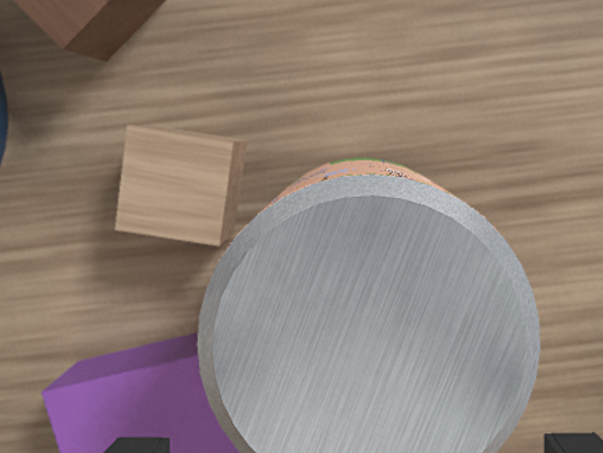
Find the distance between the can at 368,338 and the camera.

Approx. 16.7 cm.

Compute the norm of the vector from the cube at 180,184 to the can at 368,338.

Approx. 9.9 cm.

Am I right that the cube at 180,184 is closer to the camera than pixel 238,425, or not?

No.

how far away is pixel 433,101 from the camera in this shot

Approx. 26.8 cm.

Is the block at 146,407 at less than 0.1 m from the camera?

No.

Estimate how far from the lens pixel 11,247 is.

Approx. 28.3 cm.

